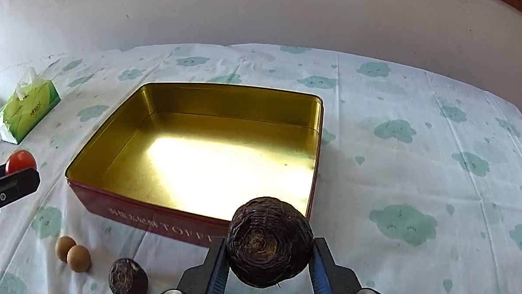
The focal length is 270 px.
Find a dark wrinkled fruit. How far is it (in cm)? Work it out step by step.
Pixel: (269, 242)
Edges: (251, 200), (283, 280)
Span in pixels = sqrt((283 - 251)^2 + (280 - 200)^2) = 86 px
Actual span: about 3.7 cm
Depth = focal length * actual span / span in pixels = 270 * 3.7 / 86 = 11.6 cm
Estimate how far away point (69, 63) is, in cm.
55.5
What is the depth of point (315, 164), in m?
0.217
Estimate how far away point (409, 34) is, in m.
0.503
